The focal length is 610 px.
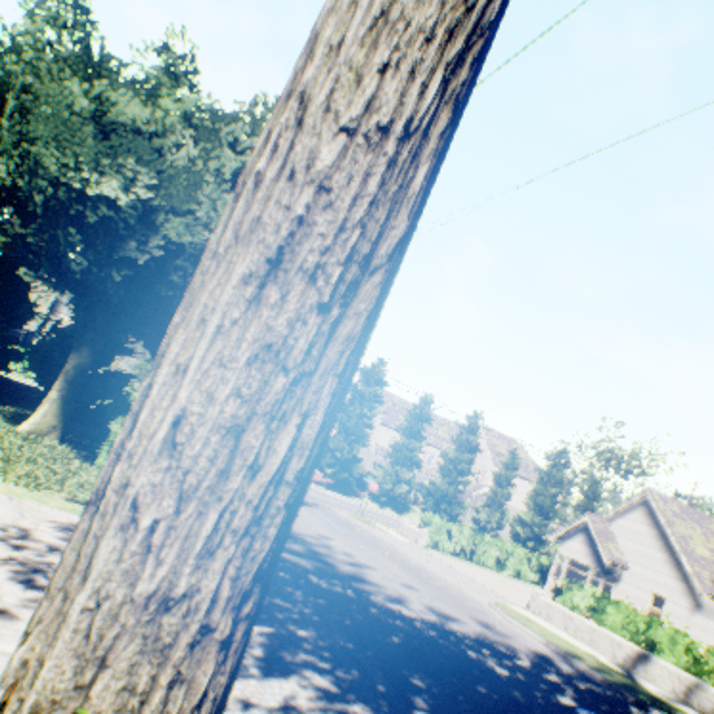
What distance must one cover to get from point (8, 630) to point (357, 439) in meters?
46.0

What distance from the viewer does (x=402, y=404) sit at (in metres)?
78.0

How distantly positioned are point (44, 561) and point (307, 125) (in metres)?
9.82

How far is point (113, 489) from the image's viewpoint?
5.07 ft

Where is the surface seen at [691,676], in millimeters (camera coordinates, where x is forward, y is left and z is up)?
(16904, -10069, -9629)

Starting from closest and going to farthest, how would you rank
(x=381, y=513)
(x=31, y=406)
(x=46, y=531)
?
(x=46, y=531) → (x=31, y=406) → (x=381, y=513)

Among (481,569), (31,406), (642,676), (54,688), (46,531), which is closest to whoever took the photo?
(54,688)

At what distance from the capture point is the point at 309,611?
11910 millimetres

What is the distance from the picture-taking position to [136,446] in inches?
61.0

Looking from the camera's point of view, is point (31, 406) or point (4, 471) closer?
point (4, 471)

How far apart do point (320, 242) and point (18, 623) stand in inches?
296

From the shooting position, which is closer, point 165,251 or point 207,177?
point 165,251

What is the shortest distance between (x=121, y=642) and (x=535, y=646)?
18628mm

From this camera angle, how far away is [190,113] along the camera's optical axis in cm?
2274

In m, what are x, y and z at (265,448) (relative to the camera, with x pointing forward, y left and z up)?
(1.56, 0.22, -0.23)

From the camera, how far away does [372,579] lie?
18185 millimetres

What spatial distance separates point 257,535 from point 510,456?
6013 centimetres

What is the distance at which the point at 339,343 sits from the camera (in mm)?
1648

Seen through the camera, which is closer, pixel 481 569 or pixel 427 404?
pixel 481 569

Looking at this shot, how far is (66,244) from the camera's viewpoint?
53.4 feet

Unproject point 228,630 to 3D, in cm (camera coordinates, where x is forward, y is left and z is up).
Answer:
(157, 32, -70)

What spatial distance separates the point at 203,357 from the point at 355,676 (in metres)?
9.02

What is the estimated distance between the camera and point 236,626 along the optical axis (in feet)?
5.20
